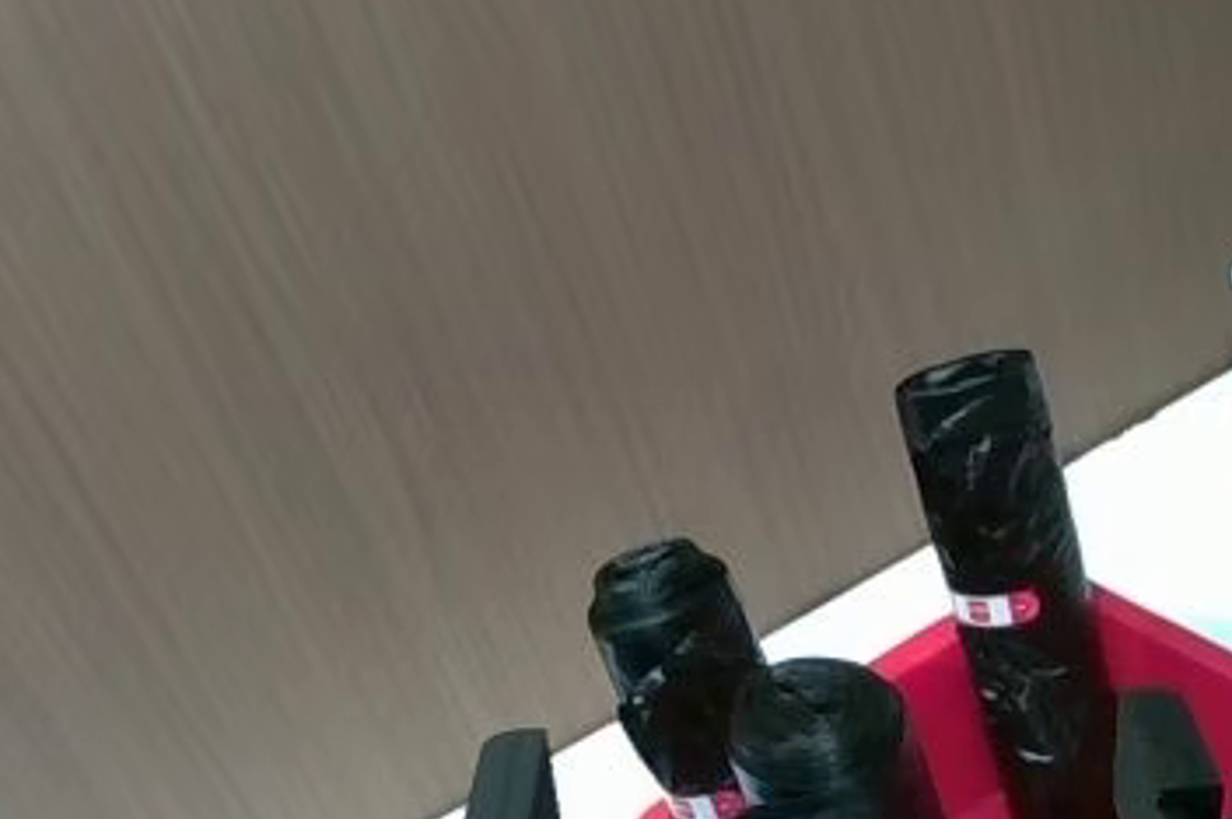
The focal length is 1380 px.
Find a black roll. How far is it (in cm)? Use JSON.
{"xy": [971, 411], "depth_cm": 42.4}
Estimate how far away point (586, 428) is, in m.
0.579
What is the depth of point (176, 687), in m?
0.521
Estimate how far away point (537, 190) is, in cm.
55.2
